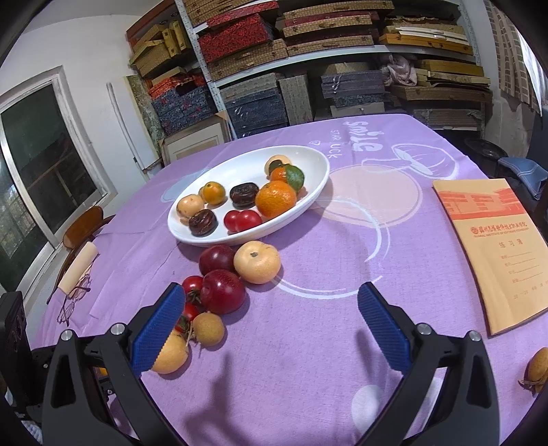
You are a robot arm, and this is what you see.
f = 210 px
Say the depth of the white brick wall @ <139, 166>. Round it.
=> I can't tell, because I don't see any white brick wall.
Give the pixel coordinates of a purple tablecloth.
=> <308, 326>
